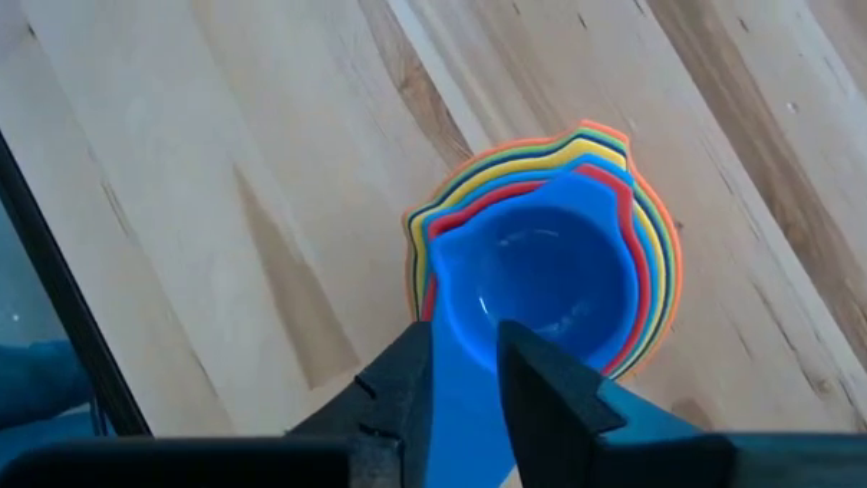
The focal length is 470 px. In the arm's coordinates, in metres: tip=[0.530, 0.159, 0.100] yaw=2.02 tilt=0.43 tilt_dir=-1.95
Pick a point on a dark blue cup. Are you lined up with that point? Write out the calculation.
Dark blue cup: at (539, 287)
Going straight down, the gripper lands at: (491, 319)
Error right in the picture ≈ 0.012 m
Error up in the picture ≈ 0.010 m
Picture right, in the arm's axes = (cos(yaw), sin(yaw)) = (cos(2.02), sin(2.02)) = (-0.434, 0.901)
Picture up, in the arm's axes = (-sin(yaw), cos(yaw)) = (-0.901, -0.434)
Move = error right · picture right + error up · picture up = 0.012 · (-0.434, 0.901) + 0.010 · (-0.901, -0.434) = (-0.014, 0.006) m
Goal = tip + move = (0.530, 0.159) + (-0.014, 0.006) = (0.516, 0.165) m
Length of the move = √((-0.014)² + 0.006²) = 0.015 m
Lined up (within 0.02 m)? 0.015 < 0.02, so yes
